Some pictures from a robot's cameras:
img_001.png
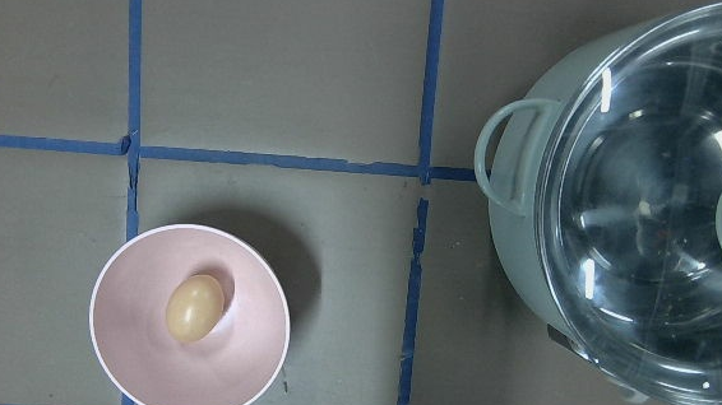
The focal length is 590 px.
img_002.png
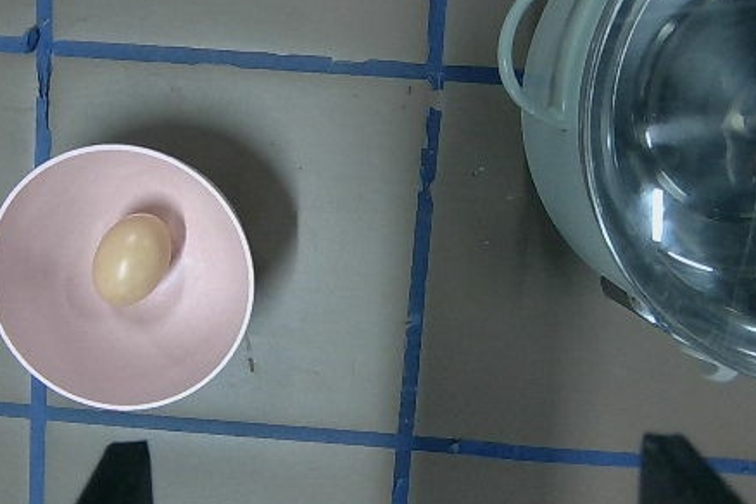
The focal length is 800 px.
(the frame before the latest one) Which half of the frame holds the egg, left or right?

Left.

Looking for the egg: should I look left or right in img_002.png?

Left.

